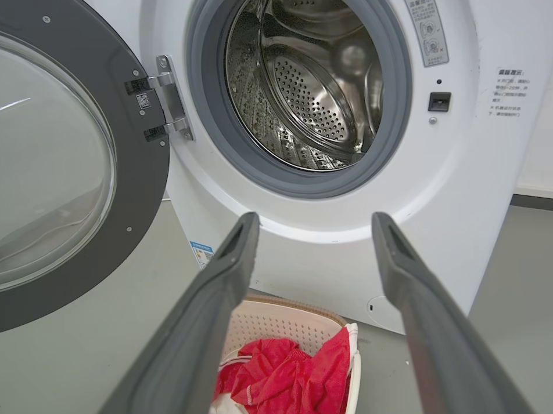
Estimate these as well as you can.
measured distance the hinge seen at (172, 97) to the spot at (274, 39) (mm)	392
